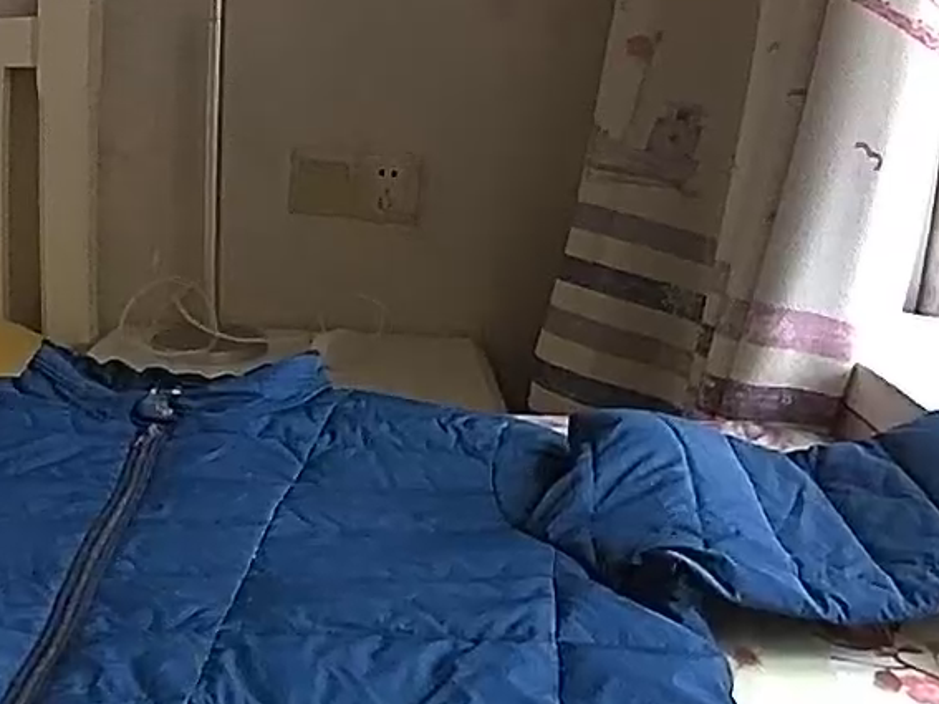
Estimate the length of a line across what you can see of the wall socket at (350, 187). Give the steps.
Real span ≈ 17.7 cm
Edge pixels: (289, 185), (421, 190)
Span in pixels = sqrt((421 - 289)^2 + (190 - 185)^2) = 132 px
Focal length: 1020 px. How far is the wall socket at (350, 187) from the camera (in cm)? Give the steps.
Depth = focal length * real span / span in pixels = 1020 * 17.7 / 132 = 136.8 cm
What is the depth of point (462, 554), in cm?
46.5
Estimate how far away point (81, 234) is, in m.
1.306
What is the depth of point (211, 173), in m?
1.294
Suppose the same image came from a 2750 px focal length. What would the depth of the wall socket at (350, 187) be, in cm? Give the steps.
Depth = focal length * real span / span in pixels = 2750 * 17.7 / 132 = 368.8 cm
